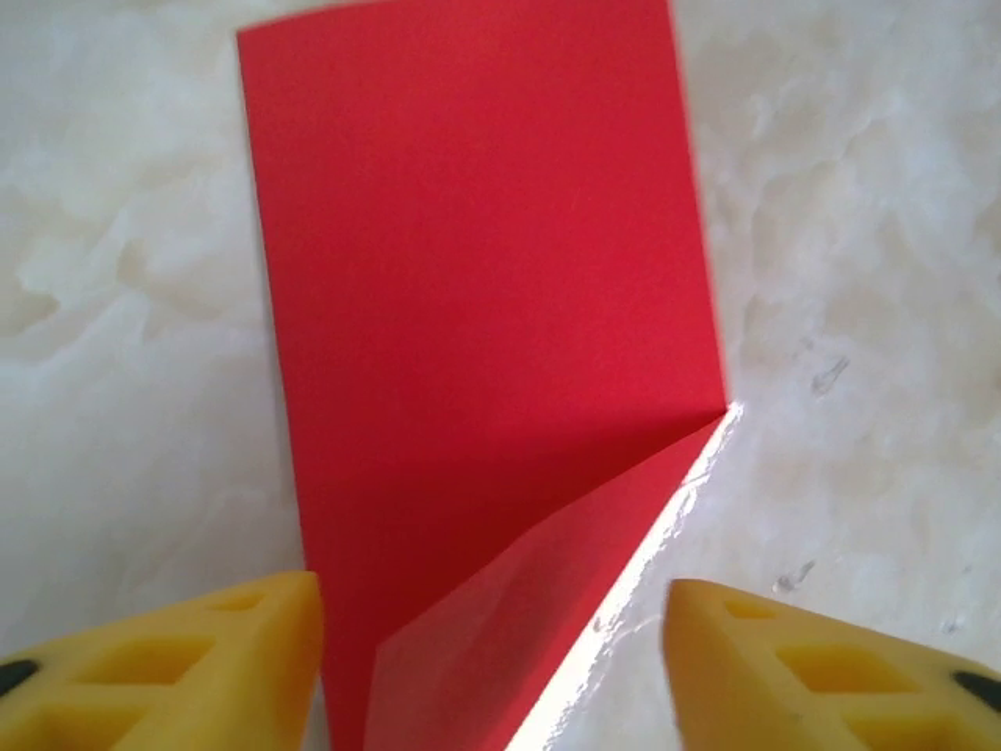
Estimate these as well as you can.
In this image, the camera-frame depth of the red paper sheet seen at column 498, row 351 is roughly 5.5 in.
